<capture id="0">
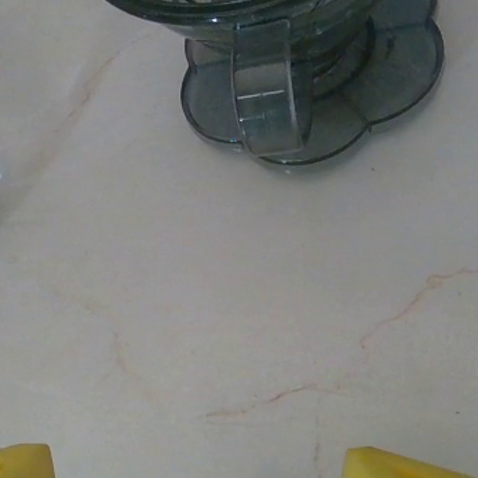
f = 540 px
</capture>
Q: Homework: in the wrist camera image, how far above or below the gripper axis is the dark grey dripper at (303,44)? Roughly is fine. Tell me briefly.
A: 63 millimetres up.
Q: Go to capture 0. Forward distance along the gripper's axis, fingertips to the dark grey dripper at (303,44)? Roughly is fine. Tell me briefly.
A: Close to 93 millimetres.
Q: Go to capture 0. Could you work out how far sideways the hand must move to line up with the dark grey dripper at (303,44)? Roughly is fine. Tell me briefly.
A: Looks like 29 millimetres right.
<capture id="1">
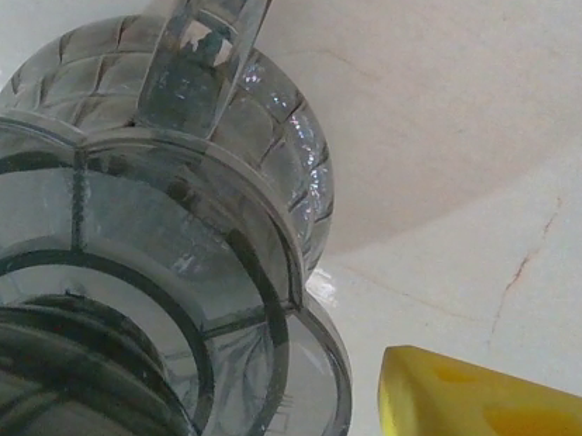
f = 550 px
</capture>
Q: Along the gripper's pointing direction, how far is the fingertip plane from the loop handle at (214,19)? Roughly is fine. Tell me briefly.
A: Close to 28 millimetres.
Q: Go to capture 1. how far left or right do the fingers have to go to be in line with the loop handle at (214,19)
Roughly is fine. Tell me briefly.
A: Roughly 4 millimetres left for the loop handle at (214,19).
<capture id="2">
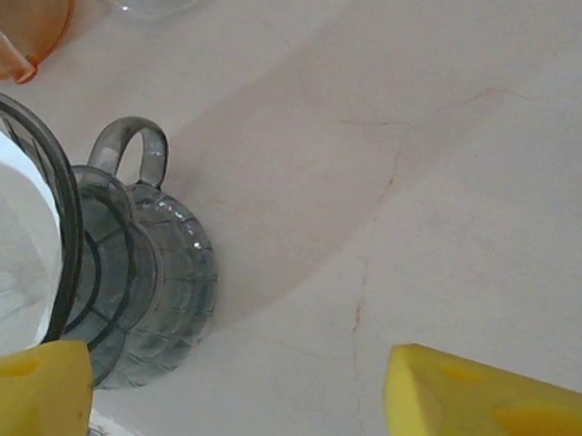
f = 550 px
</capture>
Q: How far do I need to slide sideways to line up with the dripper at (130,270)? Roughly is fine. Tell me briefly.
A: 42 millimetres left, approximately.
